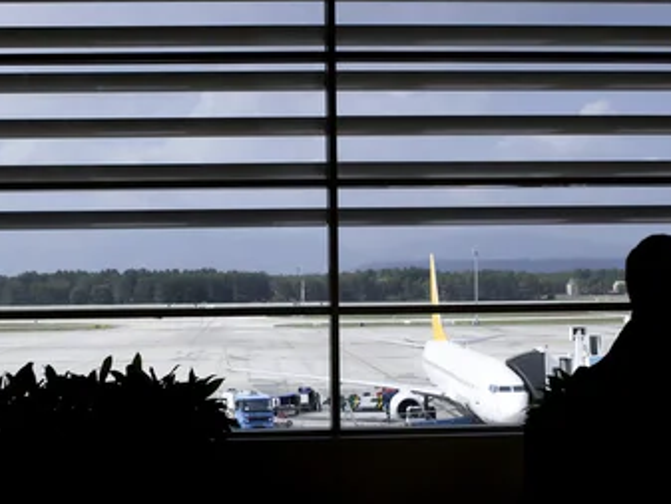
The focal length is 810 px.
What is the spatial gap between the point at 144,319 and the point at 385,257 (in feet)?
4.86

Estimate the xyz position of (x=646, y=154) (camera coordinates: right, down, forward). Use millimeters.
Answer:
(1911, -598, 5023)

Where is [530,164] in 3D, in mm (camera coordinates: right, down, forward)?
(1177, -526, 4922)

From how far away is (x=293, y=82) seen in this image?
4.91 m

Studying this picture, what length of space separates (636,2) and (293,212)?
2482 mm

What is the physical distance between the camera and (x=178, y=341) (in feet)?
15.8

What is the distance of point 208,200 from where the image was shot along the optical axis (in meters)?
4.89

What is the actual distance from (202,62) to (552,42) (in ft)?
6.97

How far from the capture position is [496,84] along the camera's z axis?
5.00 m

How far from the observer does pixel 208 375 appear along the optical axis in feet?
15.7

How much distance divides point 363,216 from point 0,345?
2294 mm

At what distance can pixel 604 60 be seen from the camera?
4991mm

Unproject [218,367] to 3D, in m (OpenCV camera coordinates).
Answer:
(-0.70, 0.69, 4.84)

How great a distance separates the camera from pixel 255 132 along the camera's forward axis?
4.89 metres

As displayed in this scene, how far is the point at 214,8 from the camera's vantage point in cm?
500

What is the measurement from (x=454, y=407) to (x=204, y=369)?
152 cm

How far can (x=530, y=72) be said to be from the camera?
501cm

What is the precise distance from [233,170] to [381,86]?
3.34 feet
